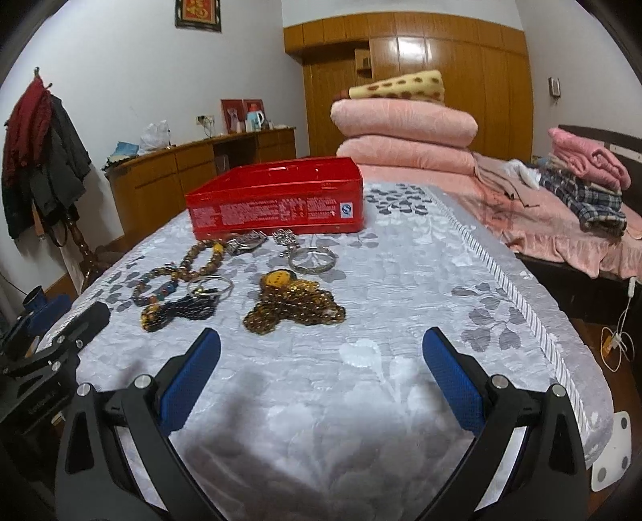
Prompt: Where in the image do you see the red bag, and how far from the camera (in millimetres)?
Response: This photo doesn't show any red bag.

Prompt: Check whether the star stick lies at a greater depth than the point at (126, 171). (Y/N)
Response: This photo doesn't show any star stick.

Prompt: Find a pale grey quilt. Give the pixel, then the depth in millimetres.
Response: (401, 280), 215 millimeters

